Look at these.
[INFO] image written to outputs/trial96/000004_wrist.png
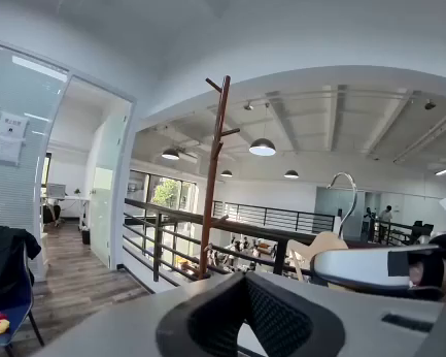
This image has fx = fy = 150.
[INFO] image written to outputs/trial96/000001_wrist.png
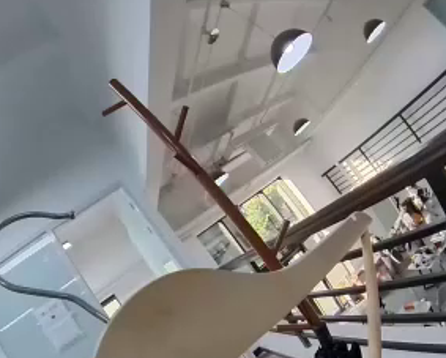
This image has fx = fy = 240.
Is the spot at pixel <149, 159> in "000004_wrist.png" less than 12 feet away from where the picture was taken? No
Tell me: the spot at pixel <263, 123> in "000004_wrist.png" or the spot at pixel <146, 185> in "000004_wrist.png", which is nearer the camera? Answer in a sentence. The spot at pixel <263, 123> in "000004_wrist.png" is closest.
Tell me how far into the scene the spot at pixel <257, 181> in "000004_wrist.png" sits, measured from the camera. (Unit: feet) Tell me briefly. Roughly 21.6 feet.
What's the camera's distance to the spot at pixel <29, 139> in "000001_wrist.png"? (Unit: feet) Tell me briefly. 7.3 feet.
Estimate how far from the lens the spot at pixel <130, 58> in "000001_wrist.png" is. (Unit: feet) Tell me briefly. 4.9 feet from the camera.
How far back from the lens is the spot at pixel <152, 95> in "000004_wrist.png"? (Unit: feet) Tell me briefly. 7.2 feet.
